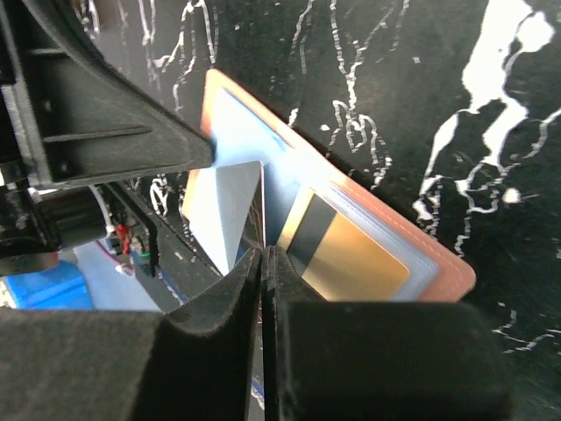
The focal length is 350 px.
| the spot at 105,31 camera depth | 265 mm |
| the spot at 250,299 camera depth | 110 mm |
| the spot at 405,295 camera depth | 132 mm |
